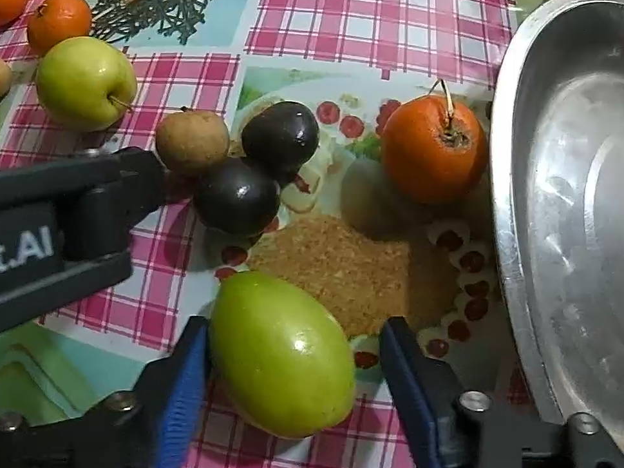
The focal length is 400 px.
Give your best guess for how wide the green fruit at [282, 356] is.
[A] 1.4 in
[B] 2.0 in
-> [A] 1.4 in
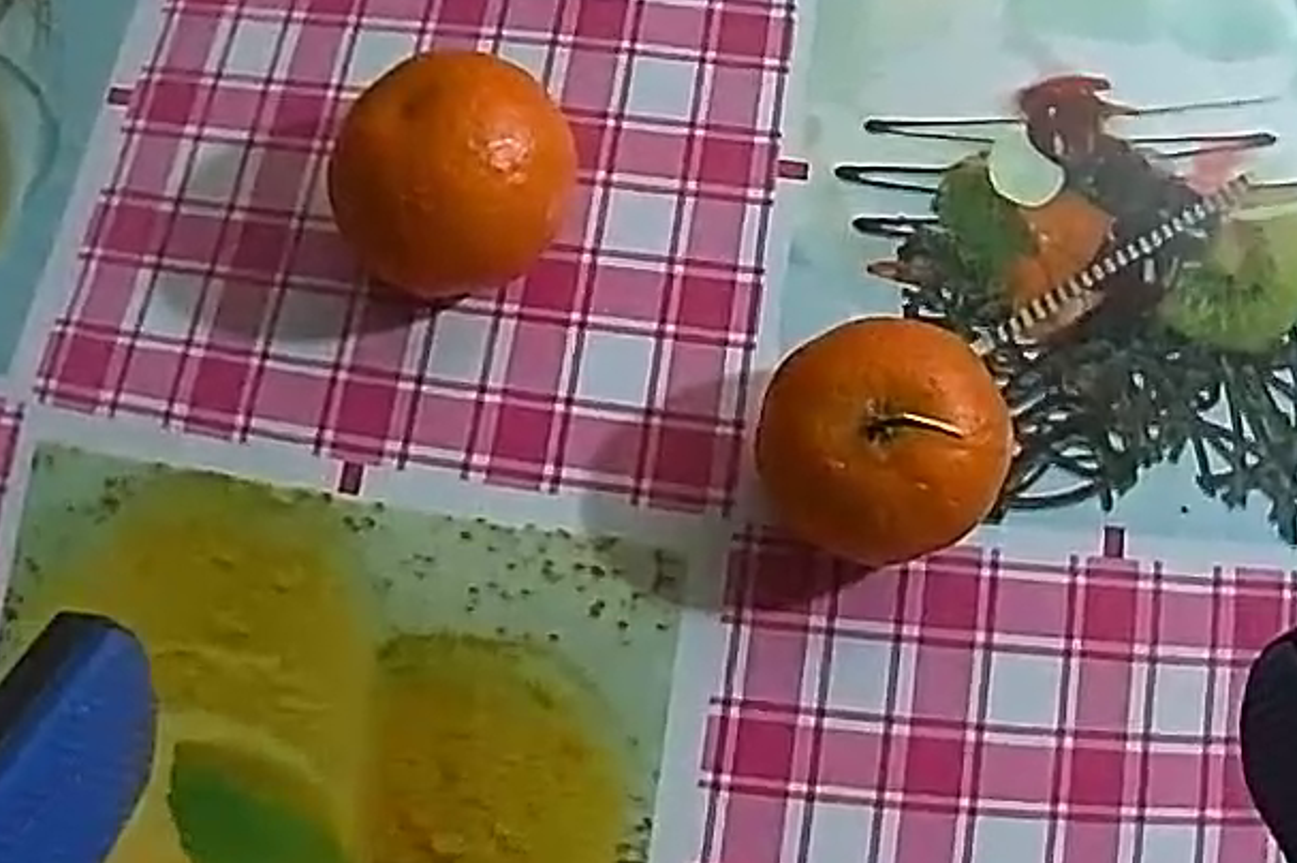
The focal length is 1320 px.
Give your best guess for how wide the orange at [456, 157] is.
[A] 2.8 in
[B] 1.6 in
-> [B] 1.6 in
